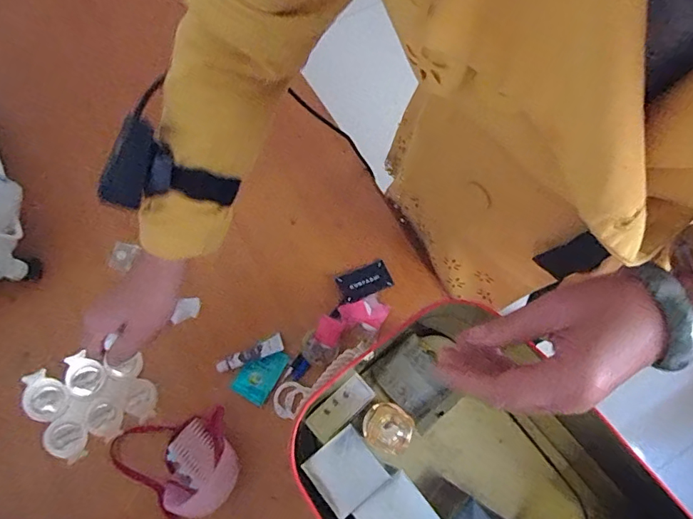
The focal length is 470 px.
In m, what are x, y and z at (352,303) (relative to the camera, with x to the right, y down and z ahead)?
(0.008, 0.057, 0.602)

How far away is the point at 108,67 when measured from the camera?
1.054m

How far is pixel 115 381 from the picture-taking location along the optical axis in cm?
46.3

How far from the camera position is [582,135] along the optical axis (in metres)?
0.201

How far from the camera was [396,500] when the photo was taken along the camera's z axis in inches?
14.41

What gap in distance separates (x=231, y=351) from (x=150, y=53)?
879 millimetres

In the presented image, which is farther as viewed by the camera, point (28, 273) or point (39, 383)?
point (28, 273)

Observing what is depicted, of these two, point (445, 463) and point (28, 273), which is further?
point (28, 273)

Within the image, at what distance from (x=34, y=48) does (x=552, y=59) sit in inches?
40.95

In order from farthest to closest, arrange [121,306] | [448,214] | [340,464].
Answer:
[448,214]
[121,306]
[340,464]

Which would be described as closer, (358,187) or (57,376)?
(57,376)

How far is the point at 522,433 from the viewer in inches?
21.23

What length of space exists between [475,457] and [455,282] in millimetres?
210

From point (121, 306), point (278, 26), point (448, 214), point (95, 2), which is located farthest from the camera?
point (95, 2)

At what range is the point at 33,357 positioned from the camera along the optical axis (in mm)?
609

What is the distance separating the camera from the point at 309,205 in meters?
0.674

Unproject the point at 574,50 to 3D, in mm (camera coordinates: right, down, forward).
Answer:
(86, -79, 177)

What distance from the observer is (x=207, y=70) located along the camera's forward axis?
0.345 meters

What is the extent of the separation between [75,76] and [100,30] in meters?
0.151

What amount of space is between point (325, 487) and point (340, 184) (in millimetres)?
428

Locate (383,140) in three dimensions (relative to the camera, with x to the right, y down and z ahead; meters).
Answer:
(0.057, -0.185, 0.728)

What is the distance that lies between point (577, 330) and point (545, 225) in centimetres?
14.9

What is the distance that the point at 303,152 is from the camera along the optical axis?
68.0cm
